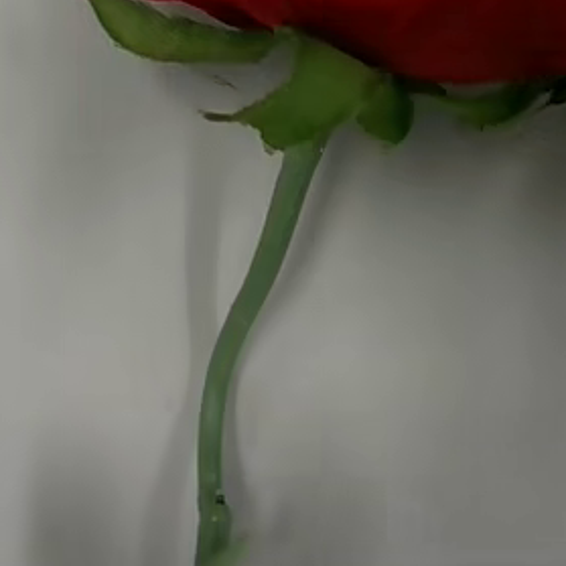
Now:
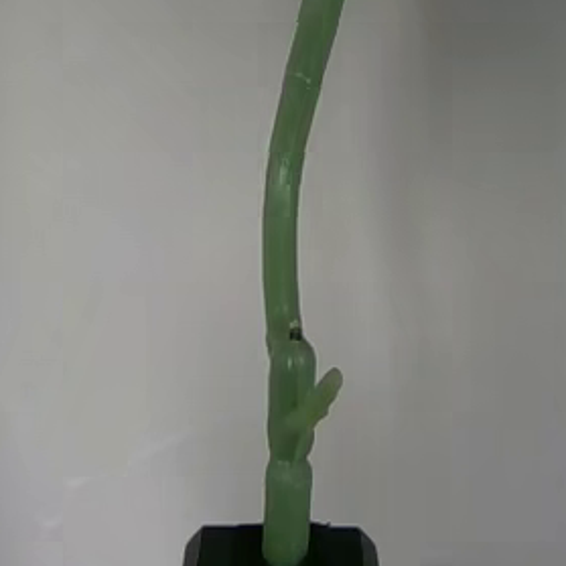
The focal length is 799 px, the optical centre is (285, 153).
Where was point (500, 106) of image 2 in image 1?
out of view
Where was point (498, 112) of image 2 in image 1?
out of view
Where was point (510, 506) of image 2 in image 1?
out of view
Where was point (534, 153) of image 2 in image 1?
out of view
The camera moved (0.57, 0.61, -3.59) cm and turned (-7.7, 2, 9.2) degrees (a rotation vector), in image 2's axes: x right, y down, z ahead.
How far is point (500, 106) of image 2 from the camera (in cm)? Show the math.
In image 1: out of view, so can't triangulate
Estimated depth ≈ 19.5 cm
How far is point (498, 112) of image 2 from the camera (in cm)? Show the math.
In image 1: out of view, so can't triangulate
Estimated depth ≈ 19.5 cm
